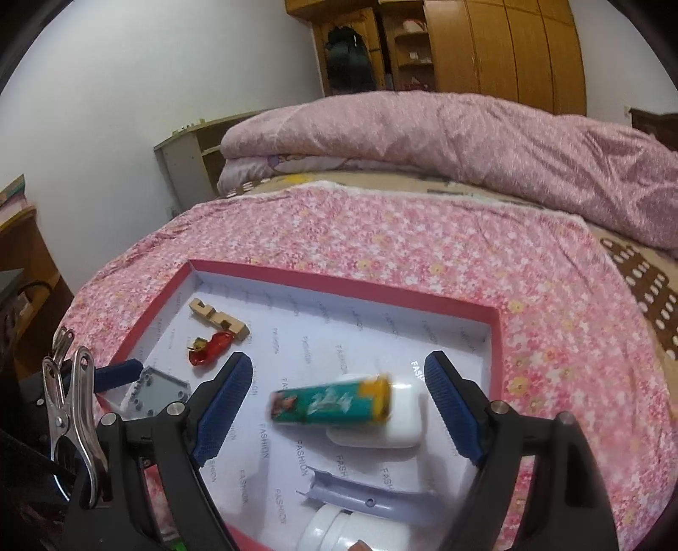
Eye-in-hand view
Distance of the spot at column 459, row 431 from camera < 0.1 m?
Yes.
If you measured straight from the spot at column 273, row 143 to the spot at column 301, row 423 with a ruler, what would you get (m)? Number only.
0.715
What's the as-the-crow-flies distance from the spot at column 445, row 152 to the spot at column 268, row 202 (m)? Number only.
0.376
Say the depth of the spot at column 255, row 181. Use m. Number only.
0.701
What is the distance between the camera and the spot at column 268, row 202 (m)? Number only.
0.437
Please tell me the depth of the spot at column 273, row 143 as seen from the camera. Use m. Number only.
0.639
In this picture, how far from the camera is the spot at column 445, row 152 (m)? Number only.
0.470
